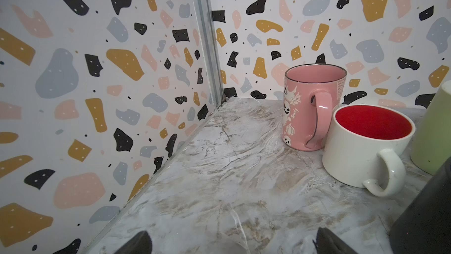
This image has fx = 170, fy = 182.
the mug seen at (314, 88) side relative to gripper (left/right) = Right
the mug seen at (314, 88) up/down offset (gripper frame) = Up 5 centimetres
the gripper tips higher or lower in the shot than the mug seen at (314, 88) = Lower
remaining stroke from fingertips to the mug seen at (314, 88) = 17 centimetres
